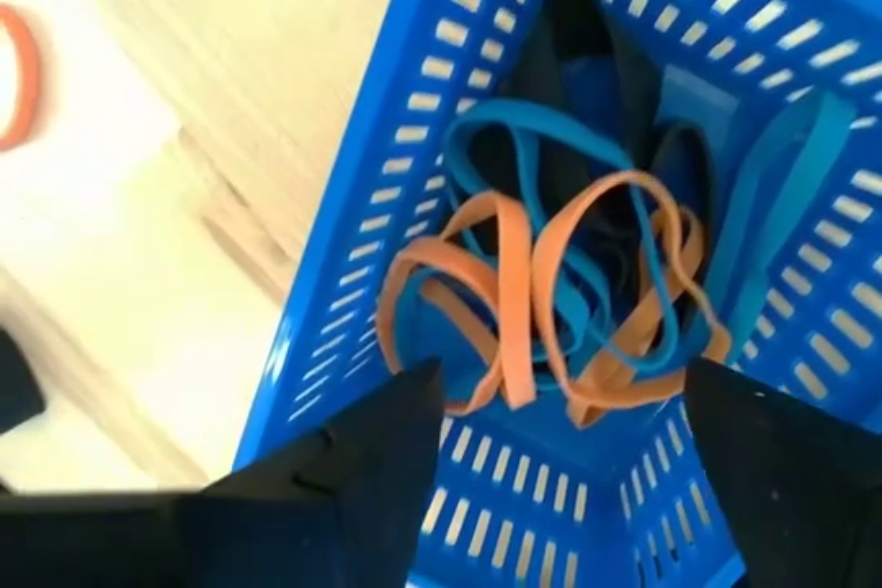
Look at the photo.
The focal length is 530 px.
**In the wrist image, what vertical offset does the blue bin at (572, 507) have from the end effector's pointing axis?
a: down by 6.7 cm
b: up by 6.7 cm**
a

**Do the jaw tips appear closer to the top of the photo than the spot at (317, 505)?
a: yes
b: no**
a

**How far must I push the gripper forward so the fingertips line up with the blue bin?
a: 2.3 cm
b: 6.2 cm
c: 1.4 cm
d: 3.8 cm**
d

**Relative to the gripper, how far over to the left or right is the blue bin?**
right by 0.6 cm

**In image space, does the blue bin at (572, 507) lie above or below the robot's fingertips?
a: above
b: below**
b

